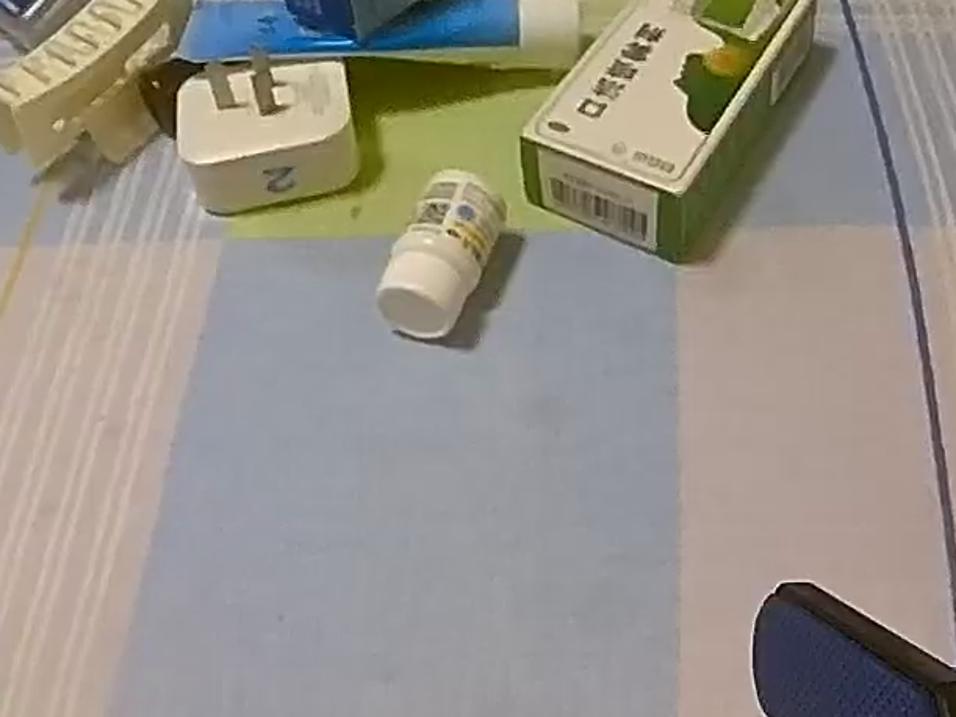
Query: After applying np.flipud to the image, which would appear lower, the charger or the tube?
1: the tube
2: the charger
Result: 1
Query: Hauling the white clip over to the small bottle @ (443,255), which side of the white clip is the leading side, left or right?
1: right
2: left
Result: 1
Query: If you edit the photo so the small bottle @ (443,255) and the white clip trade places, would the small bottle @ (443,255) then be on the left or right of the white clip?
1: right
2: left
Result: 2
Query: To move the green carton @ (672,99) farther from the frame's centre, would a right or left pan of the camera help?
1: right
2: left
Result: 2
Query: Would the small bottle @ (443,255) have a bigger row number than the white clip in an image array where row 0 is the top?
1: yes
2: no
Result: 1
